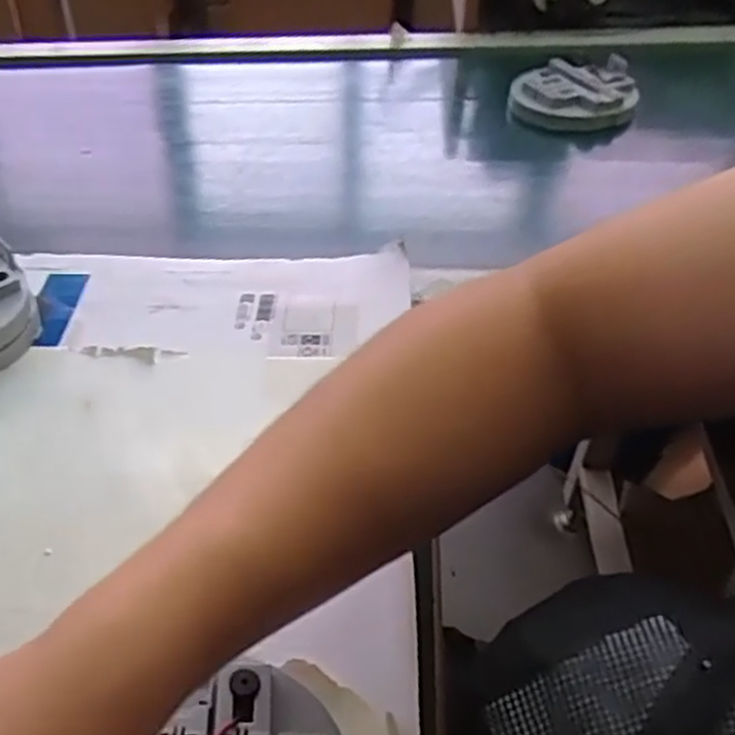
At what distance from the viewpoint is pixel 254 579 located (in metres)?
0.25

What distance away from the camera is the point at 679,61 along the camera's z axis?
889 millimetres

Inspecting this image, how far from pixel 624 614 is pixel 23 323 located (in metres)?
0.39

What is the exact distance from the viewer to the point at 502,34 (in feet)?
2.94

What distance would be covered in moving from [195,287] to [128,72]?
45.3 centimetres

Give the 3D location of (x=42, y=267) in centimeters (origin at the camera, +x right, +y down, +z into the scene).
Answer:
(-23.4, -7.2, 54.0)

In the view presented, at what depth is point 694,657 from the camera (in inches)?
17.26

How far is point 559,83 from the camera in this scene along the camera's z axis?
0.76m

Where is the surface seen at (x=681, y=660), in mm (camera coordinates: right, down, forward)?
(155, 152, 439)

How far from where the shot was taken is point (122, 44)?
0.87 meters

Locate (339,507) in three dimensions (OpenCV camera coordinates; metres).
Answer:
(-0.011, 0.049, 0.274)

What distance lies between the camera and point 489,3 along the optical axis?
898 mm

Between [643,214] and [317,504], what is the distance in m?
0.17

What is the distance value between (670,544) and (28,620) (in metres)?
0.71

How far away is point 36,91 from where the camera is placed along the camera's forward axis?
922 millimetres

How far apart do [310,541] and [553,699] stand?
23.8cm

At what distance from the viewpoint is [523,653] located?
0.46 meters

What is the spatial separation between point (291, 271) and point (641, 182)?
2.072ft
